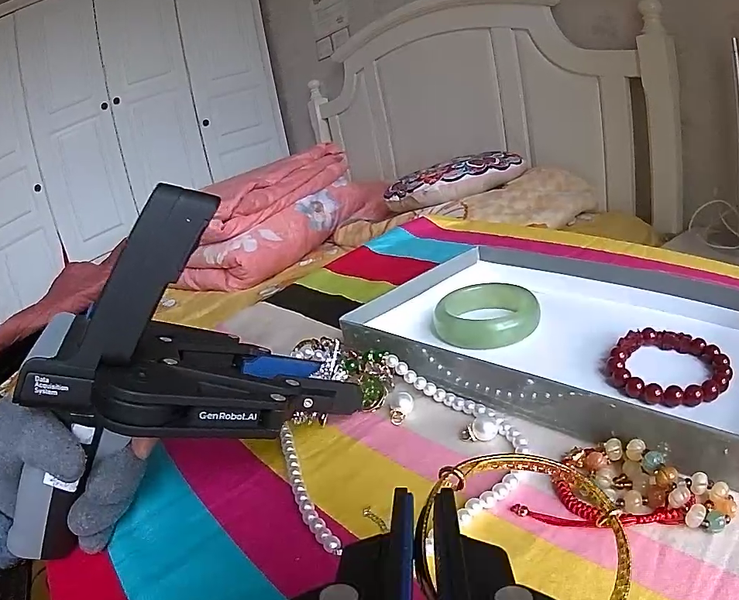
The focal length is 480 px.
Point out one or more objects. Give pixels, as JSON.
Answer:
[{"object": "gold bangle", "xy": [622, 560]}]

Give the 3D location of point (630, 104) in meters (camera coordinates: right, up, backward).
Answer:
(0.597, 0.501, -0.958)

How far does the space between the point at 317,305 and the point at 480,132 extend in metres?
1.113

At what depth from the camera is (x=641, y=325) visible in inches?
11.84

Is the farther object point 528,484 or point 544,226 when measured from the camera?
point 544,226

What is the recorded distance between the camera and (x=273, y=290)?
1.110 metres

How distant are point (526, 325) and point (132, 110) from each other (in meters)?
2.285

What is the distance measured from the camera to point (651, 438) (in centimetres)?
18.5

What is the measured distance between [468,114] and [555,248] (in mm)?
1045

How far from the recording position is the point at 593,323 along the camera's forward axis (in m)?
0.320

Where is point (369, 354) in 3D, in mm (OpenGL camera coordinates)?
(0, -33, -295)

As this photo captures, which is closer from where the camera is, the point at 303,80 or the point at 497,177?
the point at 497,177

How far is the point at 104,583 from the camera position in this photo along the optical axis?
190 millimetres

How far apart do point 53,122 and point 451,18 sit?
175.8 cm

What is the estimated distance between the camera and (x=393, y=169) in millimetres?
1777

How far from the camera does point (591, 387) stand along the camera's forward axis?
252mm

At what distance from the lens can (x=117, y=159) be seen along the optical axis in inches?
78.20
